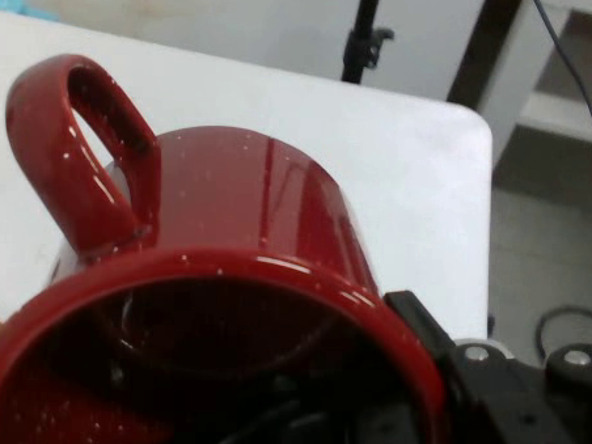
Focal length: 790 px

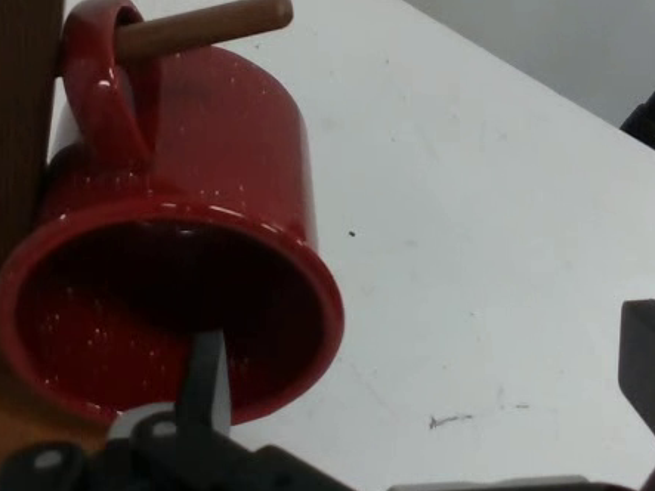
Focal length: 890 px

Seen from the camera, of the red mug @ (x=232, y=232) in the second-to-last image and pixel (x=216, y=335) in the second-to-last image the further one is pixel (x=216, y=335) in the second-to-last image.
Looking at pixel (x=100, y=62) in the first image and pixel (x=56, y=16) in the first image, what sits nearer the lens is pixel (x=100, y=62) in the first image.
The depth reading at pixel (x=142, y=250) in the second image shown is 0.326 metres.
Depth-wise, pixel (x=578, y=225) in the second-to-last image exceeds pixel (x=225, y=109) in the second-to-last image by 1.002 metres.
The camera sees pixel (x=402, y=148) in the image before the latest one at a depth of 0.604 metres.
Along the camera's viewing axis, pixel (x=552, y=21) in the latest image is 0.958 metres out.
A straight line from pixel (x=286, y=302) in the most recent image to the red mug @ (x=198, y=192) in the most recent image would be 0.076 metres long.
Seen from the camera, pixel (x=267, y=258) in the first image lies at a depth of 0.129 metres.
